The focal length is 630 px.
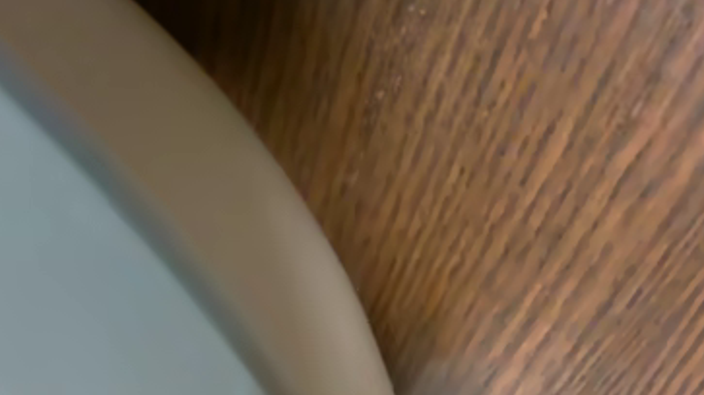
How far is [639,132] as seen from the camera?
7.7 centimetres

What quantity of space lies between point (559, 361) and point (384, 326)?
0.027 m

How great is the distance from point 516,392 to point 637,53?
0.180ft

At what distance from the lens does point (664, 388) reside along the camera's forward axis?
91 millimetres

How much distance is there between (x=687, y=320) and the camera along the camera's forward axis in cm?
8.6

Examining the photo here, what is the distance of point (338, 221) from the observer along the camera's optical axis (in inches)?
3.70

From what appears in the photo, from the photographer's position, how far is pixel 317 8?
0.266ft

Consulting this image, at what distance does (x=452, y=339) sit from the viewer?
0.098 metres

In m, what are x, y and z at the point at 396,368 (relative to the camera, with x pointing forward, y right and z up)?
(0.103, 0.007, -0.029)

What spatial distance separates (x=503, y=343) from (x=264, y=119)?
0.049 meters

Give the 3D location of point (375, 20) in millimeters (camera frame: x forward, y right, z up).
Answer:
(80, 3, 22)

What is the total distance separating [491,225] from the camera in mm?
88

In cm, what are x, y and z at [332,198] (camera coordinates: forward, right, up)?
(9.3, -0.3, 0.0)

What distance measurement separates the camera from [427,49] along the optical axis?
79 millimetres

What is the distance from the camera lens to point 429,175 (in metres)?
0.087

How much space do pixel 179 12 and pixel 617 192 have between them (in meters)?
0.063
